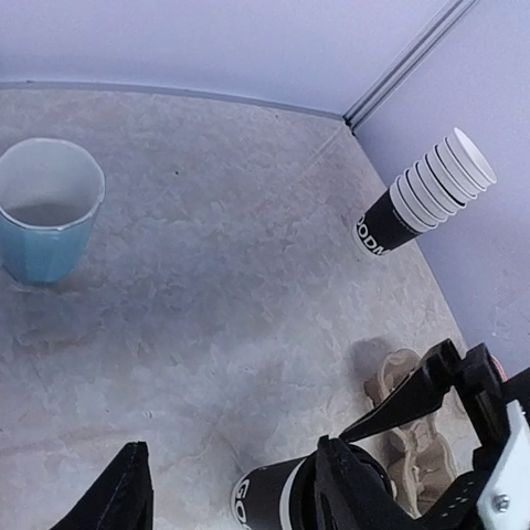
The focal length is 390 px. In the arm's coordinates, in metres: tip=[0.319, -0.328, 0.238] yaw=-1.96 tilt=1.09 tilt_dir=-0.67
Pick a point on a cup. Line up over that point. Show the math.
Cup: pixel (266, 497)
Going straight down, the gripper lands at: (97, 471)
Gap right in the picture ≈ 0.107 m
Gap up in the picture ≈ -0.017 m
Picture right, in the arm's axes = (cos(yaw), sin(yaw)) = (cos(-1.96), sin(-1.96)) = (-0.379, -0.925)
Picture up, in the arm's axes = (-sin(yaw), cos(yaw)) = (0.925, -0.379)
Move = gap right * picture right + gap up * picture up = 0.107 * (-0.379, -0.925) + (-0.017) * (0.925, -0.379) = (-0.056, -0.093) m
Target = tip + move = (0.319, -0.328) + (-0.056, -0.093) = (0.263, -0.421) m
Distance to move = sqrt((-0.056)^2 + (-0.093)^2) = 0.109 m
Lined up before moving (within 0.02 m)? 0.109 >= 0.02, so no
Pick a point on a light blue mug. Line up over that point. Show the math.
Light blue mug: pixel (40, 211)
Going straight down, the gripper lands at: (97, 471)
Gap right in the picture ≈ -0.085 m
Gap up in the picture ≈ 0.196 m
Picture right, in the arm's axes = (cos(yaw), sin(yaw)) = (cos(-1.96), sin(-1.96)) = (-0.379, -0.925)
Picture up, in the arm's axes = (-sin(yaw), cos(yaw)) = (0.925, -0.379)
Move = gap right * picture right + gap up * picture up = -0.085 * (-0.379, -0.925) + 0.196 * (0.925, -0.379) = (0.214, 0.004) m
Target = tip + move = (0.319, -0.328) + (0.214, 0.004) = (0.533, -0.324) m
Distance to move = sqrt(0.214^2 + 0.004^2) = 0.214 m
Lined up before moving (within 0.02 m)? 0.214 >= 0.02, so no
